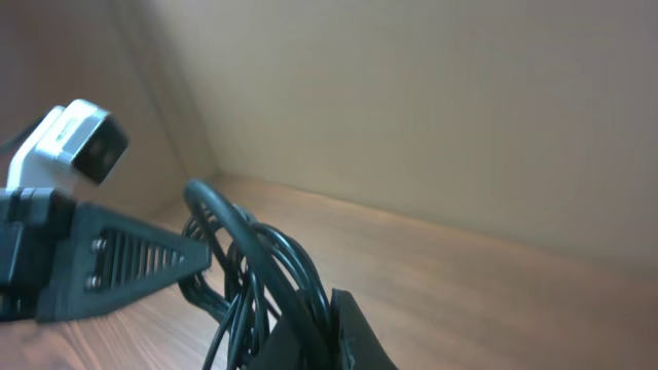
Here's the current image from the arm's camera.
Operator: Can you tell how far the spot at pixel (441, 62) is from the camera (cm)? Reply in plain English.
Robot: From the viewpoint of this photo, the spot at pixel (441, 62) is 55.6 centimetres away.
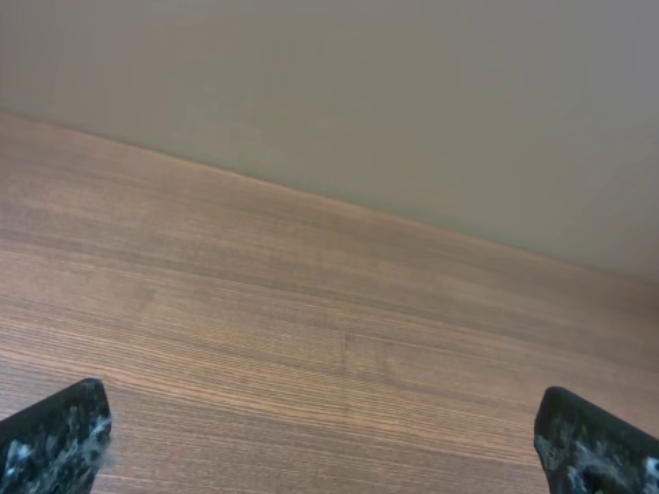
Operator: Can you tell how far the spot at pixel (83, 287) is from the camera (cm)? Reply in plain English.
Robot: From the viewpoint of this photo, the spot at pixel (83, 287) is 34.7 centimetres away.
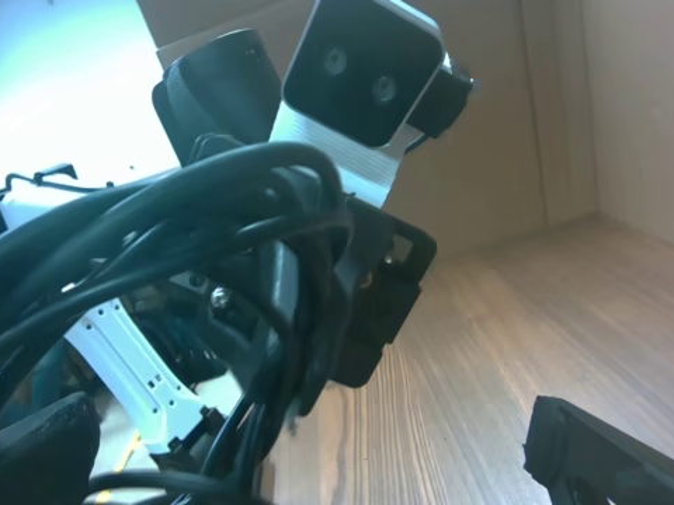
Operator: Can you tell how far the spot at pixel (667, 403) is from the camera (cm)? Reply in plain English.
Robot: From the viewpoint of this photo, the spot at pixel (667, 403) is 54.3 centimetres away.
